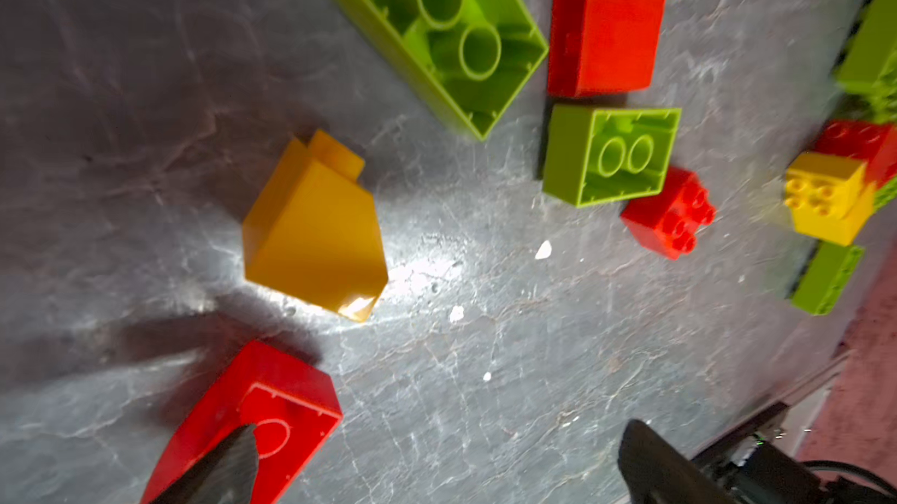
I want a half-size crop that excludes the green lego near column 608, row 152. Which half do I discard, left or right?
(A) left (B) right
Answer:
B
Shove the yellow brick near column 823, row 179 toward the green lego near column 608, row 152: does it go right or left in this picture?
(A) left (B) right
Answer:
A
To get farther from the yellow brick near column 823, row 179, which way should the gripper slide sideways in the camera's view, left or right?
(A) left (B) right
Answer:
A
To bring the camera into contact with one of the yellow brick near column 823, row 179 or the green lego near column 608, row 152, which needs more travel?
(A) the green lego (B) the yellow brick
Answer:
B
